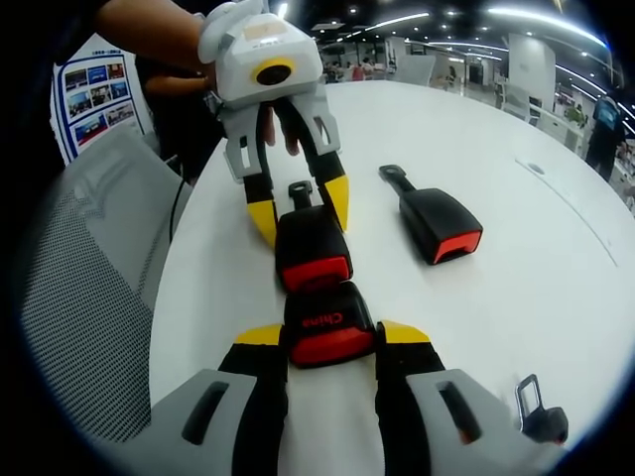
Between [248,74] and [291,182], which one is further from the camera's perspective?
[291,182]

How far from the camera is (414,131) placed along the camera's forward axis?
35.5cm

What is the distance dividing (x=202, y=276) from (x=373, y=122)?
0.44 meters

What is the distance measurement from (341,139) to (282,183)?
16.4 cm

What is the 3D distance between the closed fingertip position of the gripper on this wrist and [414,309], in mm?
59

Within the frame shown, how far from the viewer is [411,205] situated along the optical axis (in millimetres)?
166

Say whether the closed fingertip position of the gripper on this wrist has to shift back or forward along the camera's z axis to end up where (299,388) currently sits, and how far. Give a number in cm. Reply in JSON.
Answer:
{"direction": "back", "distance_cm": 2.3}

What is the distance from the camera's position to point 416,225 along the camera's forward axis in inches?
6.24

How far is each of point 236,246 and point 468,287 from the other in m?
0.21

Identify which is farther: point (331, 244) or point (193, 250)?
point (193, 250)

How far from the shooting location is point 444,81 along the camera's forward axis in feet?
9.96

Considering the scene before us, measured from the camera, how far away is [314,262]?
0.430ft

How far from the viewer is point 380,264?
0.522 feet

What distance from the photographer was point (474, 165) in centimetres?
24.7

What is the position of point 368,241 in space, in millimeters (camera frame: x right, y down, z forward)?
(38, 5, 177)

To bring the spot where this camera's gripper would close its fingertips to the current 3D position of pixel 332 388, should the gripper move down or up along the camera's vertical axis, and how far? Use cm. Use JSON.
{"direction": "down", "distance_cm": 2.9}

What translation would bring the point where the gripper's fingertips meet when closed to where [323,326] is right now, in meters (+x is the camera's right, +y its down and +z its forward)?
(-0.004, -0.012, -0.018)

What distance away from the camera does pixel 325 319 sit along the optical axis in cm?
11.1

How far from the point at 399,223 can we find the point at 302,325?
0.420ft

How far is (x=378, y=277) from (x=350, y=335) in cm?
5.9

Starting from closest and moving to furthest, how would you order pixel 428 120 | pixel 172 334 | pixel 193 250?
pixel 172 334, pixel 193 250, pixel 428 120

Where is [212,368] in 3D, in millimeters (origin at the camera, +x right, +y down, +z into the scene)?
(-80, 96, 113)

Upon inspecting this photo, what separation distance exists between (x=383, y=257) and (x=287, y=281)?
7.9cm

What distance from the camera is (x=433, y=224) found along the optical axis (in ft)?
0.46

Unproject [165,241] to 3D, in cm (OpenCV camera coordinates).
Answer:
(-24.7, 0.9, 26.0)

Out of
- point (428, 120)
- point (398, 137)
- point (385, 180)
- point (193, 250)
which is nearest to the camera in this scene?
point (193, 250)
